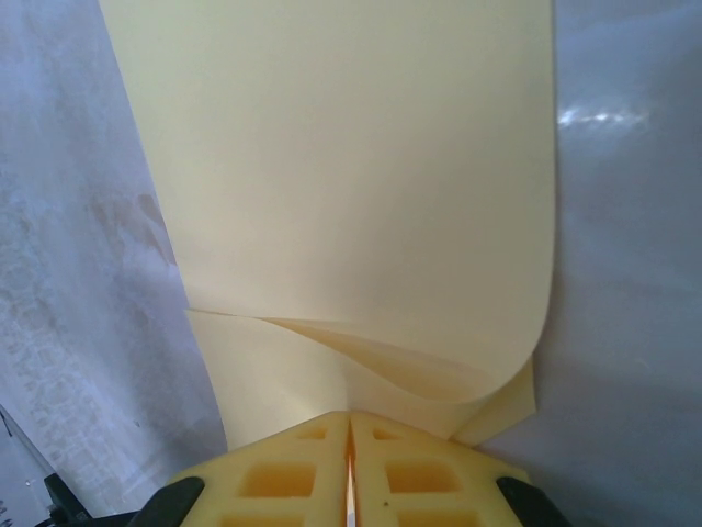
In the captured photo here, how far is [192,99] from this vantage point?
0.092 m

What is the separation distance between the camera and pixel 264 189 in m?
0.087

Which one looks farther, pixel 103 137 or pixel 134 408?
pixel 134 408

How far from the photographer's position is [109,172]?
128 mm

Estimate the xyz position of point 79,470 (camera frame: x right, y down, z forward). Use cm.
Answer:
(-19.7, 14.6, 30.9)

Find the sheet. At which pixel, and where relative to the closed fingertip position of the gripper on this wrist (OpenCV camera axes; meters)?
[351, 165], offset (-0.001, -0.052, -0.022)

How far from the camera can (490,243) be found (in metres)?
0.060

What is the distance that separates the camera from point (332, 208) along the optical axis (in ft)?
0.251

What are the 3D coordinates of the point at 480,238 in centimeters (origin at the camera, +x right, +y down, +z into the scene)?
(1.8, -0.4, 6.1)

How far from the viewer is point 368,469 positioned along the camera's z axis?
0.215 feet

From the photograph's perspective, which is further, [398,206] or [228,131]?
[228,131]

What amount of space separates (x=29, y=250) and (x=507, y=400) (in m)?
0.234

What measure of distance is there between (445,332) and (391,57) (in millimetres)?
42

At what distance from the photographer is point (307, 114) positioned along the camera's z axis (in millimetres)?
74

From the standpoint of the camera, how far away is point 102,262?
154 millimetres

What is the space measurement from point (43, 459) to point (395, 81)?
506 mm

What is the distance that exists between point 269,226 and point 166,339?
0.073 meters

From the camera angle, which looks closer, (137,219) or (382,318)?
(382,318)
